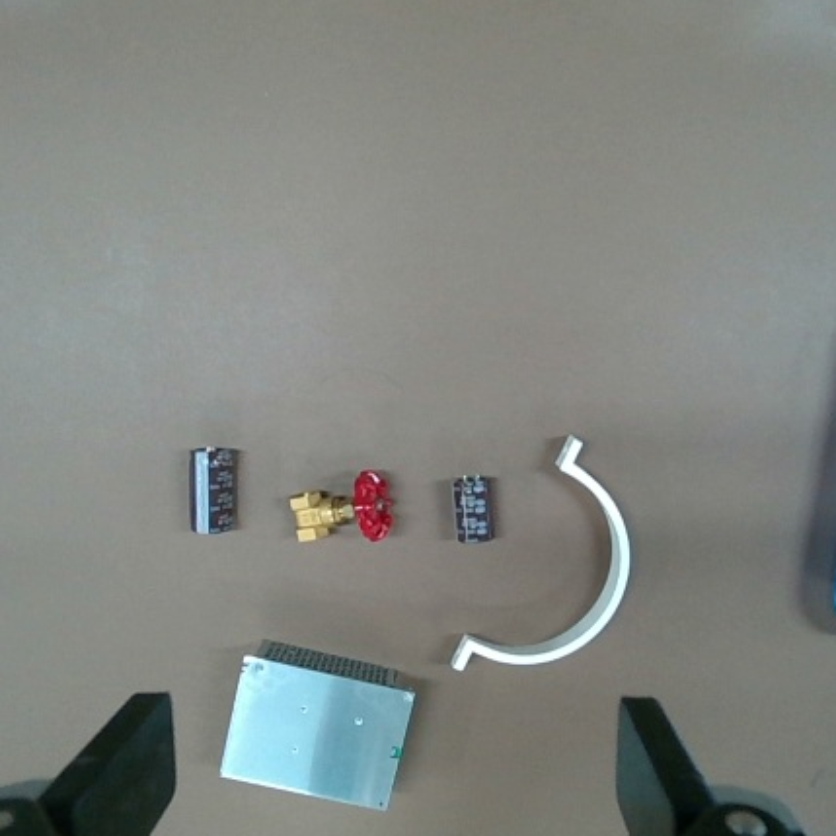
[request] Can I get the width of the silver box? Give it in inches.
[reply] 5.0
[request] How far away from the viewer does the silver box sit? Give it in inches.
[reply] 22.2
